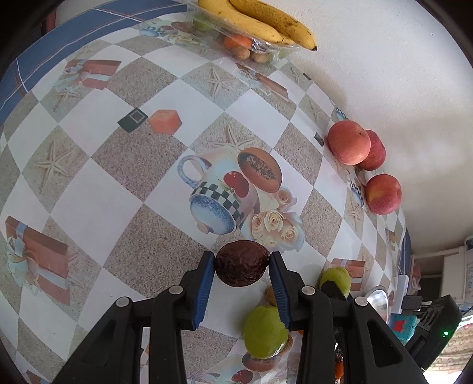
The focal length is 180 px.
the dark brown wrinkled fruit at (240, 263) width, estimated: 3.4 cm
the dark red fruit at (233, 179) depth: 16.5 cm
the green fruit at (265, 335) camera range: 11.8 cm
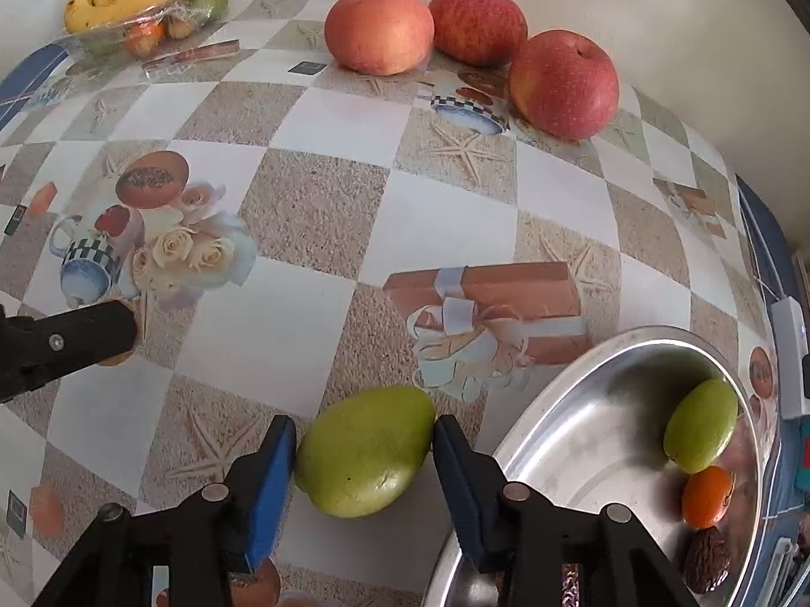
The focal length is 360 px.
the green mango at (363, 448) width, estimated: 3.8 cm
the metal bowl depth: 13.6 cm
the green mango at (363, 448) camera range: 10.7 cm
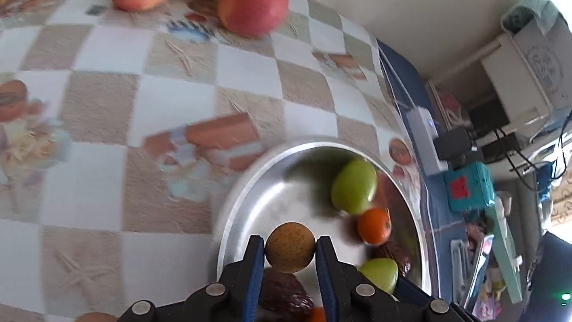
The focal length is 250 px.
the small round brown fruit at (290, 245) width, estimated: 2.6 cm
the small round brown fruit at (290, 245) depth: 11.5 cm
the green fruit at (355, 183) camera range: 21.4 cm
